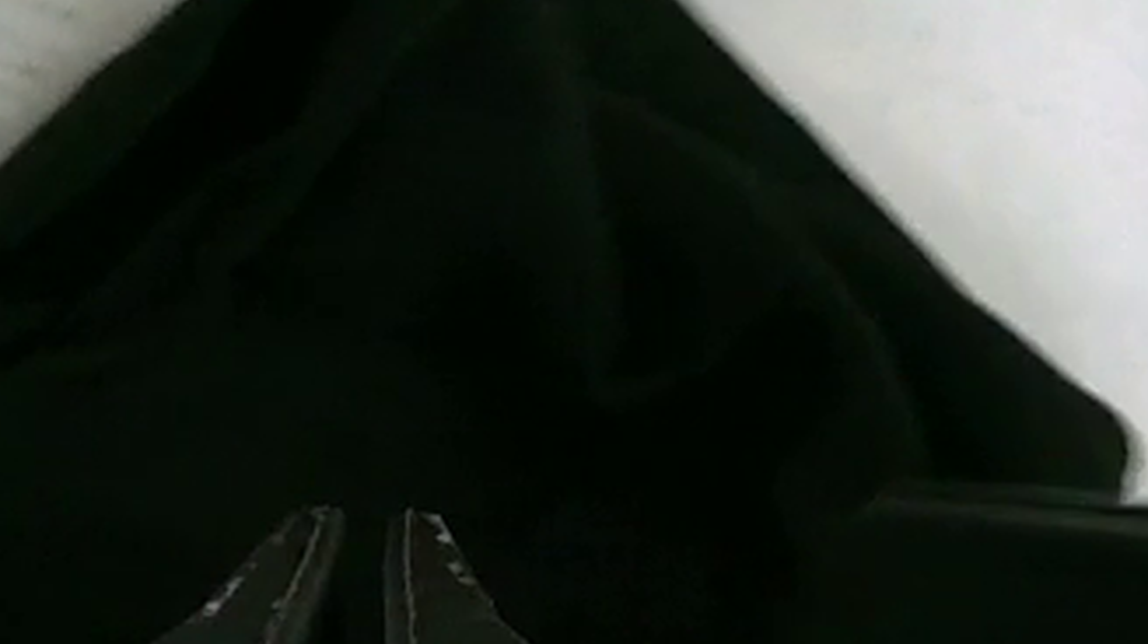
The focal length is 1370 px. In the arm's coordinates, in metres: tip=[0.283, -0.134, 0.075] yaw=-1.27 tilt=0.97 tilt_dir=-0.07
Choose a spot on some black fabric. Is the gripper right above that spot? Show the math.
Black fabric: pixel (432, 225)
Where the gripper would land: (182, 507)
Error right in the image ≈ 0.041 m
Error up in the image ≈ 0.043 m
Image right, in the arm's axes = (cos(yaw), sin(yaw)) = (cos(-1.27), sin(-1.27)) = (0.296, -0.955)
Image up, in the arm's axes = (-sin(yaw), cos(yaw)) = (0.955, 0.296)
Move = error right * image right + error up * image up = 0.041 * (0.296, -0.955) + 0.043 * (0.955, 0.296) = (0.053, -0.026) m
New position = tip + move = (0.283, -0.134) + (0.053, -0.026) = (0.336, -0.160) m
Distance to move = sqrt(0.053^2 + (-0.026)^2) = 0.059 m
Lined up (within 0.02 m)? 0.059 >= 0.02, so no
